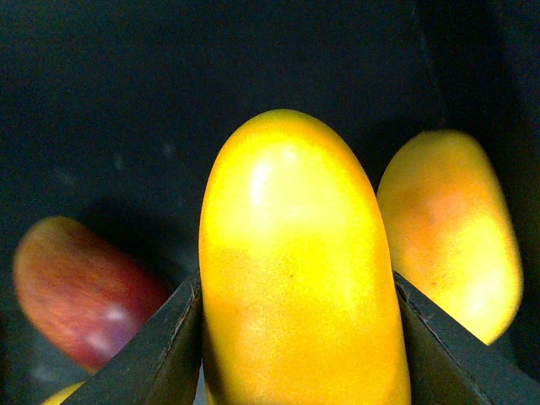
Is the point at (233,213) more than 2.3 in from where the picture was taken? yes
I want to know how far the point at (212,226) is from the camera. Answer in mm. about 85 mm
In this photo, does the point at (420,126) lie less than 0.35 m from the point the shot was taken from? yes
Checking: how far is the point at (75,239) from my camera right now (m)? about 0.212 m
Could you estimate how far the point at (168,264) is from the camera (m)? about 0.238 m
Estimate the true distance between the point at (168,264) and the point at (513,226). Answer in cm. about 21.1 cm
